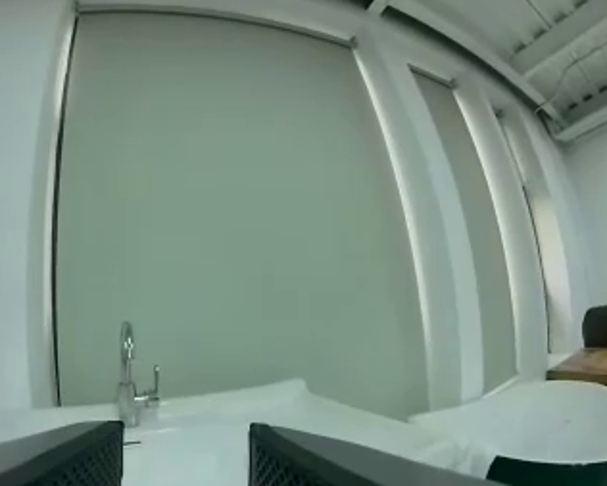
Along the camera's viewing axis, the surface at (241, 310) is 94.3 cm out.
In the real scene, the surface at (339, 210) and the surface at (237, 131) are separated by 52.4 cm, point to point.
A string stretched from the surface at (241, 310) to the surface at (260, 271) would measure 15.5 cm.
